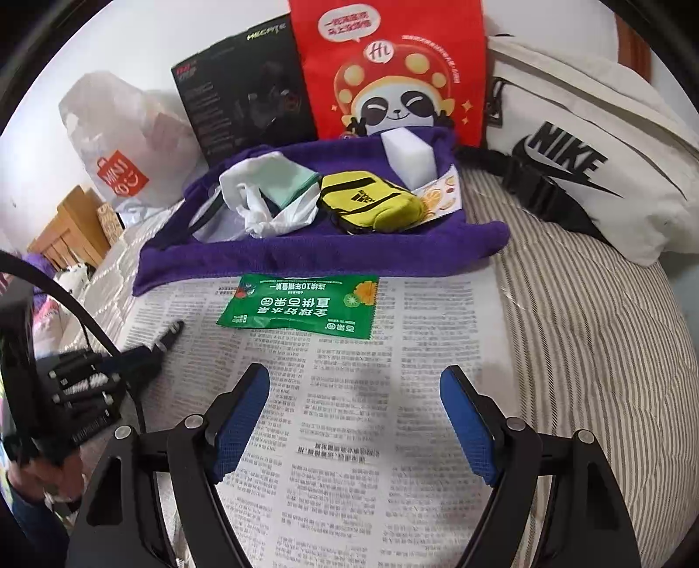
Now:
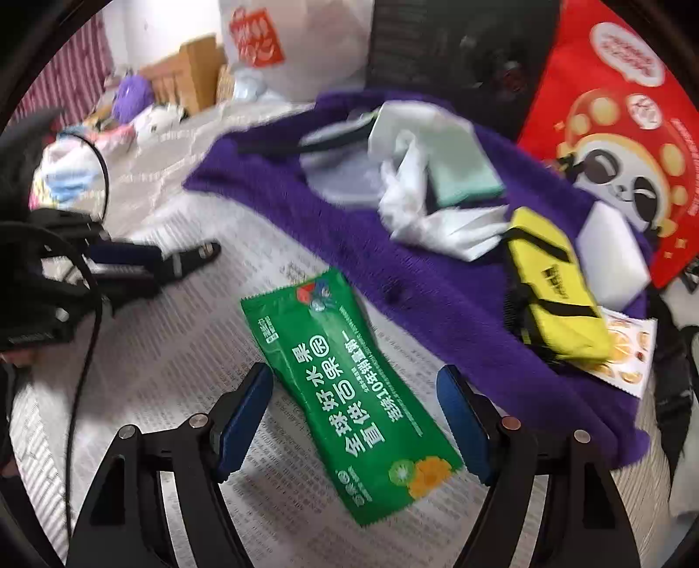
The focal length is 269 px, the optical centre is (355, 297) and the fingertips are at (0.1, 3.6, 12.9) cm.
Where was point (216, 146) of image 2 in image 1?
[142, 256]
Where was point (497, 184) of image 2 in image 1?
[313, 173]
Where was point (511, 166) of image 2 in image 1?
[322, 154]
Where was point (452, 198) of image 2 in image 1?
[286, 200]
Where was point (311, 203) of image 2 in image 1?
[213, 248]
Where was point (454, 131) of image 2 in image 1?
[266, 163]
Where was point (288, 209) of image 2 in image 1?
[203, 260]
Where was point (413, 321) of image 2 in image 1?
[291, 266]
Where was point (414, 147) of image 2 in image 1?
[247, 189]
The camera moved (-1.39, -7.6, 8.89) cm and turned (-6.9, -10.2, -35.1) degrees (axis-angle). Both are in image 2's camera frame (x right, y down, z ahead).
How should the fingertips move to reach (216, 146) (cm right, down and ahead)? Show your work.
Match in image 1: (142, 256)
Lens distortion: too large to triangulate
Depth ≈ 16.3 cm
Right of the camera ≈ -10.7 cm
Down from the camera ≈ -11.6 cm
Offset = (right, down, depth) − fingertips = (-10.7, -11.6, 16.3) − (0.1, 3.6, 12.9) = (-10.8, -15.2, 3.4) cm
If I closed now, would that point be between the fingertips? no
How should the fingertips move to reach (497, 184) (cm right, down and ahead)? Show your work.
Match in image 1: (313, 173)
Lens distortion: too large to triangulate
Depth ≈ 18.1 cm
Right of the camera ≈ 11.5 cm
Down from the camera ≈ -9.1 cm
Offset = (right, down, depth) − fingertips = (11.5, -9.1, 18.1) − (0.1, 3.6, 12.9) = (11.4, -12.7, 5.2) cm
If I closed now, would that point be between the fingertips? no
